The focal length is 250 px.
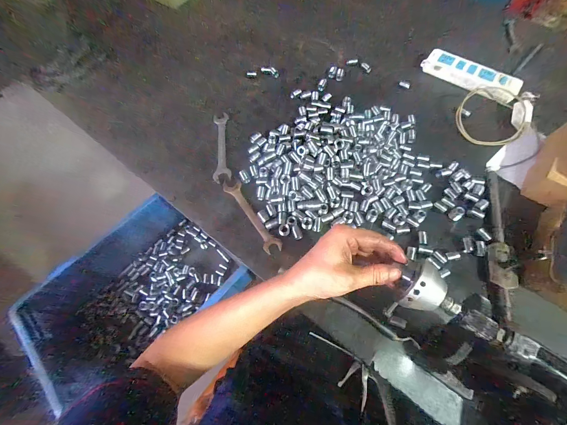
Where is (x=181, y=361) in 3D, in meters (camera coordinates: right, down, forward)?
(-0.111, 0.162, 0.270)

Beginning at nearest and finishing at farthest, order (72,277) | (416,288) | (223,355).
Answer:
1. (416,288)
2. (223,355)
3. (72,277)

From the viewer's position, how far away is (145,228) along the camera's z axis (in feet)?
2.189

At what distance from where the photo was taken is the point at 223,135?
0.553 metres

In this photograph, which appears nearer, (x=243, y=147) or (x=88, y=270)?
(x=243, y=147)

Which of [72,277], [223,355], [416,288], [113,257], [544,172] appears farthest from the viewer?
[113,257]

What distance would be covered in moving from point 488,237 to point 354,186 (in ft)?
0.798

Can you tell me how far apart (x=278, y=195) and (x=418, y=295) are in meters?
0.293

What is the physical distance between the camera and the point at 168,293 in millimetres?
615

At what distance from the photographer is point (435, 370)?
367 mm

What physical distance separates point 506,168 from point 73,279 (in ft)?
3.178

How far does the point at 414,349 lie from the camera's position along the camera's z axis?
14.80 inches

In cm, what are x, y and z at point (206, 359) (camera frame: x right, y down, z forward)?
(-8.9, 16.9, 28.5)

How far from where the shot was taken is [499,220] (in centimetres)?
45.2

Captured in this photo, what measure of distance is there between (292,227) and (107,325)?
0.537 meters

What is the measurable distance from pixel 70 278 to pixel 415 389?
2.359 ft

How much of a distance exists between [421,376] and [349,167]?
359mm

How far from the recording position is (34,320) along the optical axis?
52.6 cm

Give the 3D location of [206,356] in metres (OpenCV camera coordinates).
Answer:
(-0.088, 0.165, 0.284)

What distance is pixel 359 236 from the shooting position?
0.264m

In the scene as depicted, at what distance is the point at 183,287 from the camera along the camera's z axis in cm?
62.5

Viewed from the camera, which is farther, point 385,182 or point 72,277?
point 72,277

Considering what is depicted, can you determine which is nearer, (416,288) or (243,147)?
(416,288)
